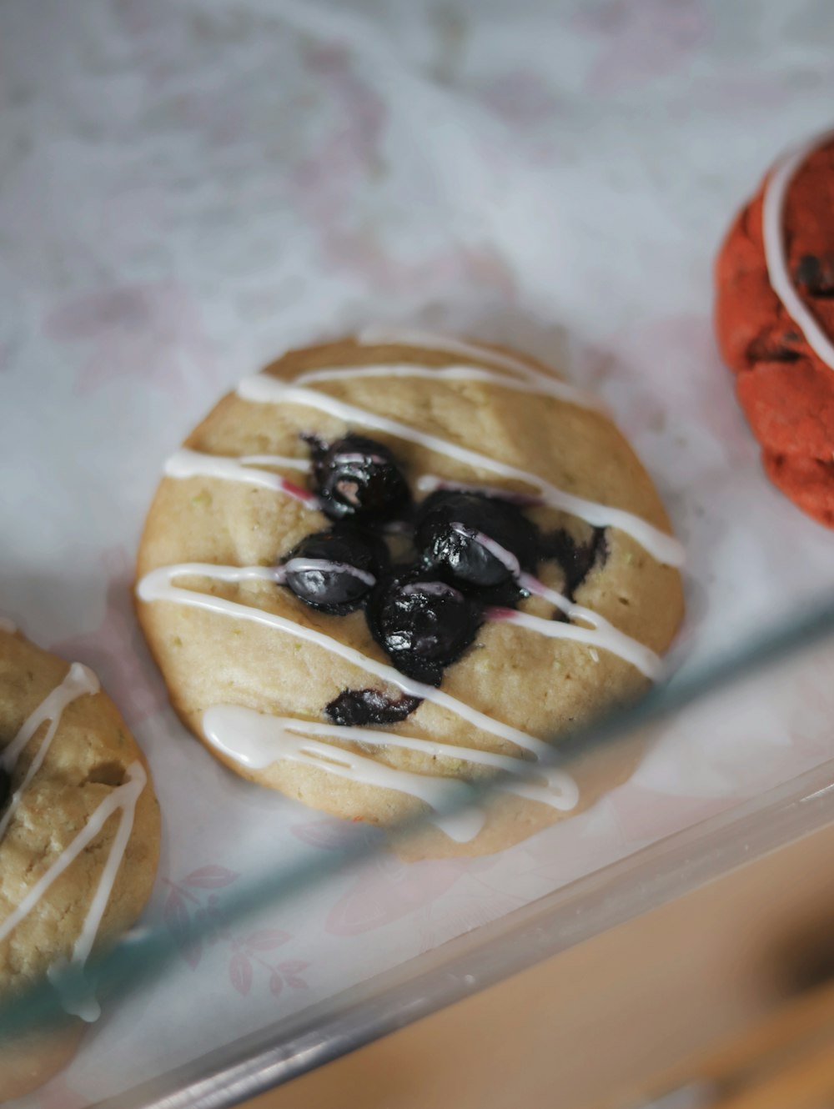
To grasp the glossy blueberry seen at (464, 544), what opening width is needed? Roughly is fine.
2 centimetres or so.

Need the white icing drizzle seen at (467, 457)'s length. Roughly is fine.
I'd say 7 centimetres.

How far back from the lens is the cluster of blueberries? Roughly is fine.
About 22 centimetres.

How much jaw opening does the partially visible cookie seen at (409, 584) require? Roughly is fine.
Roughly 8 centimetres.

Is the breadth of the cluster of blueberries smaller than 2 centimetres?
no

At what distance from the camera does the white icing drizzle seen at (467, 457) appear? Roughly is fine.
Maybe 23 centimetres.

